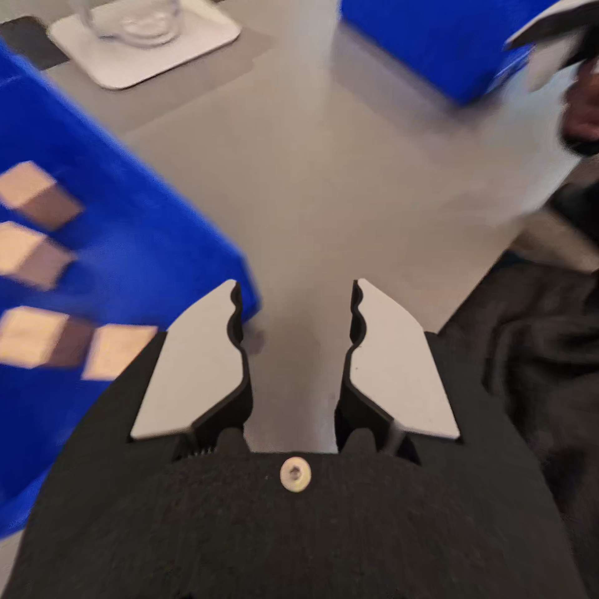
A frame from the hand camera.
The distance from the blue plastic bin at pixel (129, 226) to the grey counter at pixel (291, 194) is 180 millimeters.
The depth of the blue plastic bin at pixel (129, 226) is 266 millimeters.
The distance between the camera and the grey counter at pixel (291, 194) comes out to 299 millimeters.
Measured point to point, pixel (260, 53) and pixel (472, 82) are 309 millimeters apart.
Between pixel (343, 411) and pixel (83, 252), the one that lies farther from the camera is pixel (83, 252).
